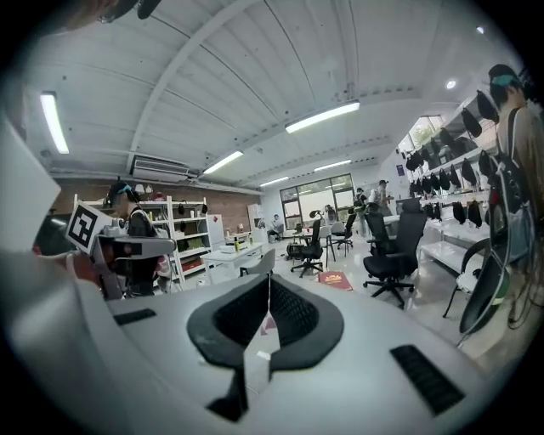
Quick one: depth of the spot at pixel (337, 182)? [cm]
471.5 cm
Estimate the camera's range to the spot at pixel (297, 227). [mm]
3038 mm
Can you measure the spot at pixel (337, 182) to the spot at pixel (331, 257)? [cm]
320.2 cm
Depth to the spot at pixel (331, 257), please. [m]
2.836 m
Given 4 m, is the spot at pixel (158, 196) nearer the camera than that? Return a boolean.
True
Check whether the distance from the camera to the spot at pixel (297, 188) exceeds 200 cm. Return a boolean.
True
